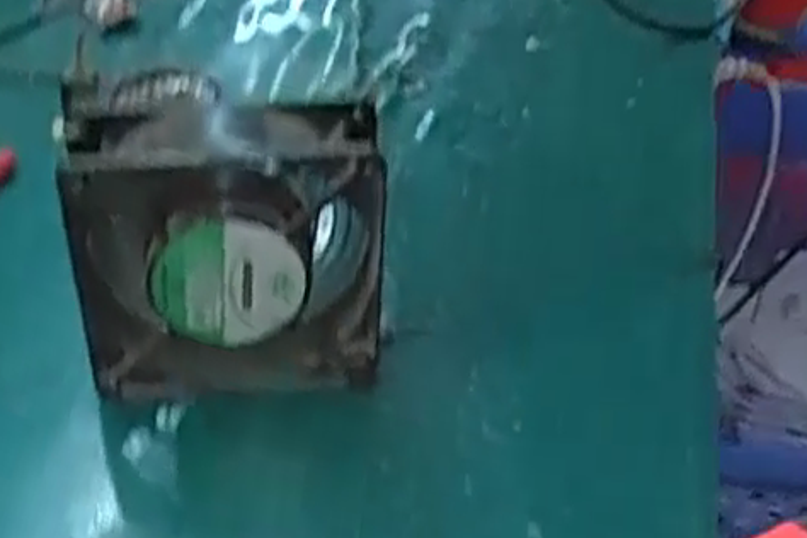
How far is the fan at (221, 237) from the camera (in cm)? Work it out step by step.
Edge pixels: (177, 69), (177, 400)
True size: about 13.4 cm
Size in the image = 400 - 69 = 331 px
Focal length: about 1200 px
Depth = focal length * true size / size in the image = 1200 * 13.4 / 331 = 48.6 cm
